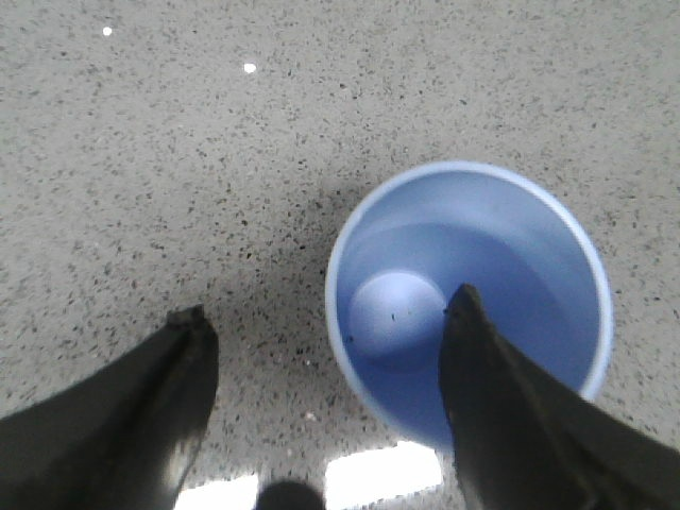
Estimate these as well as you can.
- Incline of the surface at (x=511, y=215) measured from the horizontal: 88 deg
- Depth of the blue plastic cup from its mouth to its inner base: 107 mm
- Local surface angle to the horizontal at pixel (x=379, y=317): 1 deg
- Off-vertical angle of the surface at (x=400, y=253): 7 deg
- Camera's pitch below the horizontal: 77 deg
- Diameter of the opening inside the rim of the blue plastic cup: 71 mm
